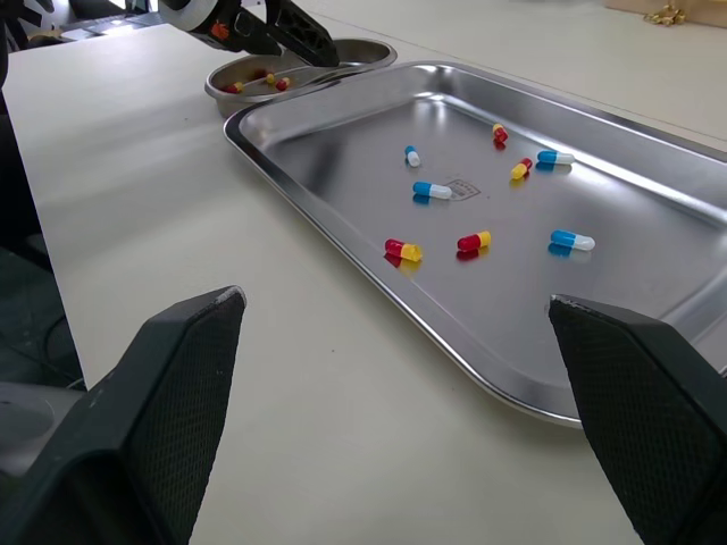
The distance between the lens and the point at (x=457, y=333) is 15.5 cm.
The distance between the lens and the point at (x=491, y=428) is 15.7 cm.
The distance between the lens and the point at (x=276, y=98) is 32.1 cm.
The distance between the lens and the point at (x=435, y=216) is 25.1 cm.
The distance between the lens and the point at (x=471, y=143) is 31.4 cm.
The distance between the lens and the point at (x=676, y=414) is 6.3 cm.
